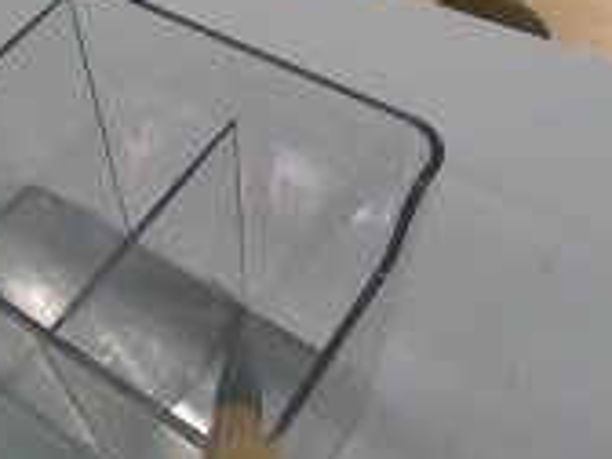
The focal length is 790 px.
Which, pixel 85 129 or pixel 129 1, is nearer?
pixel 129 1

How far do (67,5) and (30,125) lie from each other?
1.10 inches

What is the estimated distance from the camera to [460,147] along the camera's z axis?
26.2 cm

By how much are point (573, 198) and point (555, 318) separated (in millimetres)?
42

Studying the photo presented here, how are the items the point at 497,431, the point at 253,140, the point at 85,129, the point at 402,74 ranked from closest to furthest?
1. the point at 253,140
2. the point at 85,129
3. the point at 497,431
4. the point at 402,74

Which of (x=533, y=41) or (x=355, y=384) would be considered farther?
(x=533, y=41)

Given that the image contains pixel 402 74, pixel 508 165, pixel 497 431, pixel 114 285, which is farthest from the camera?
pixel 402 74

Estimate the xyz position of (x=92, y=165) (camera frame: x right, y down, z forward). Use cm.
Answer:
(-5.5, -1.7, 20.0)

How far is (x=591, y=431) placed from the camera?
0.213 metres

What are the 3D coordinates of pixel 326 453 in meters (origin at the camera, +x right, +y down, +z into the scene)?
(0.004, 0.052, 0.188)

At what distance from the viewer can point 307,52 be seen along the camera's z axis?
0.943 ft

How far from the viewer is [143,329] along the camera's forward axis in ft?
0.712

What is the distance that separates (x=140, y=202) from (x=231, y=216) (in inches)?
1.72

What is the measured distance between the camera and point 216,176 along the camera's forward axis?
164 mm

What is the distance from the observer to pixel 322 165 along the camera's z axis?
6.32 inches

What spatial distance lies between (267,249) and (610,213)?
11.1 centimetres

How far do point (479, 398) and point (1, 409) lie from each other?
128 mm

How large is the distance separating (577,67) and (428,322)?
11.4 cm

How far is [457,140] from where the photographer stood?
26.4 centimetres

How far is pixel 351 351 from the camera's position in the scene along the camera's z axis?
5.69 inches

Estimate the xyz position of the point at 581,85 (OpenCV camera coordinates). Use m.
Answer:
(0.090, -0.048, 0.279)

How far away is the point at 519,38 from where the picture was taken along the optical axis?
0.290m

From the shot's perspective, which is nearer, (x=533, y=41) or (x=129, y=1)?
(x=129, y=1)
